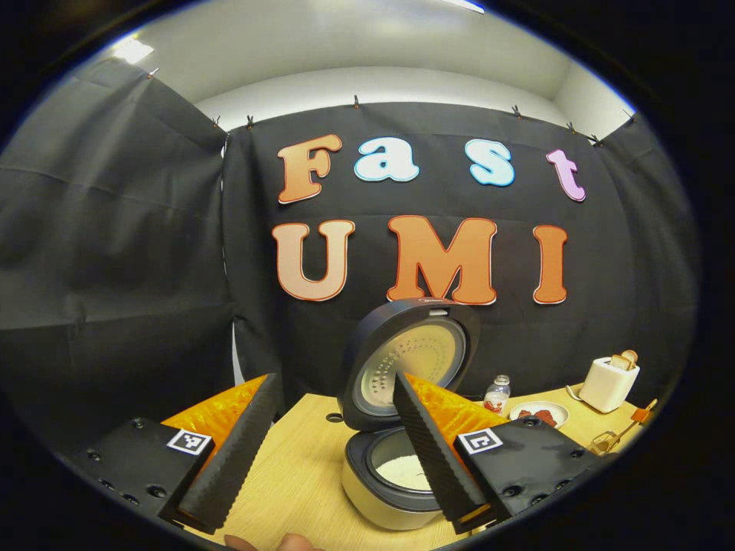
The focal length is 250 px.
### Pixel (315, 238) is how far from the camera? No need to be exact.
32 inches

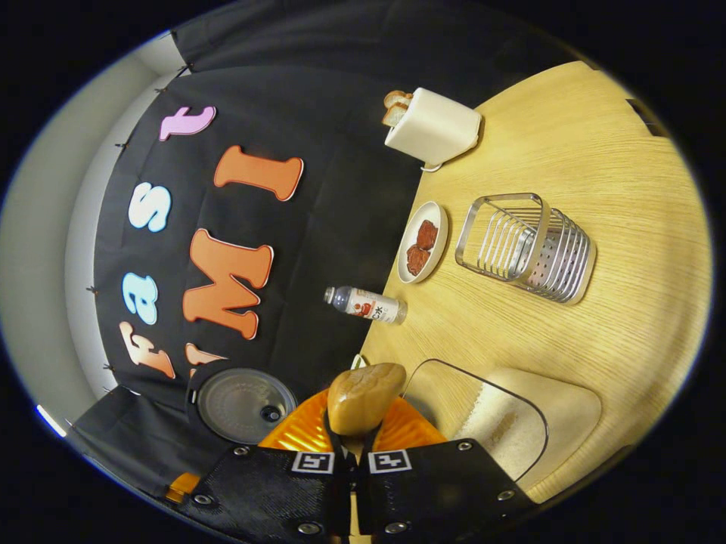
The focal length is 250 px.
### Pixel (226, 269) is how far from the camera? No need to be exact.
27 inches

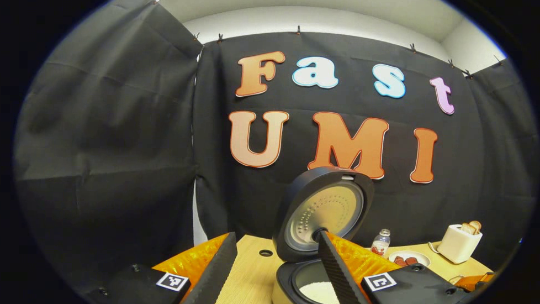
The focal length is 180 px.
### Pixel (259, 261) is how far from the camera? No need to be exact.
21 inches

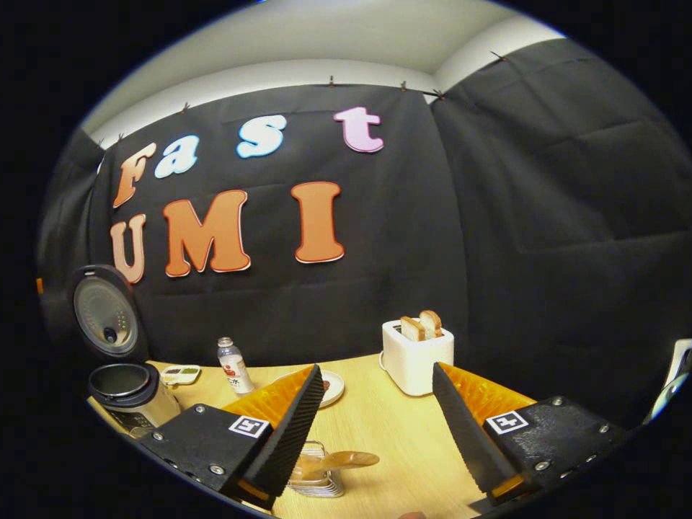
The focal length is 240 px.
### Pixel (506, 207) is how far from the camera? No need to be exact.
24 inches

